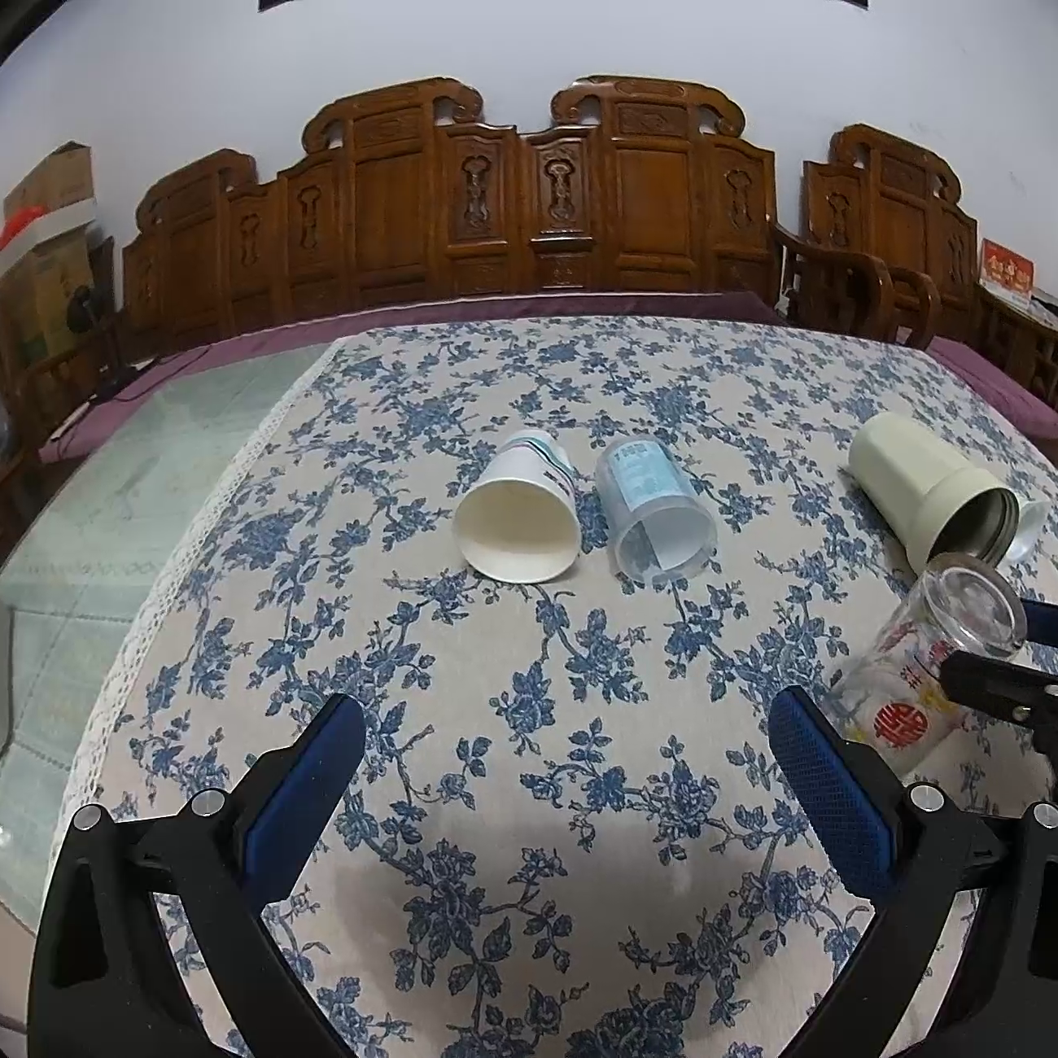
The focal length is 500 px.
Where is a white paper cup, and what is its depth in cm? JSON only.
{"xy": [518, 519], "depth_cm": 27.3}
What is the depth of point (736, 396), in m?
0.48
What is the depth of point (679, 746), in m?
0.22
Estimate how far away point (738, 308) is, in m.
1.08
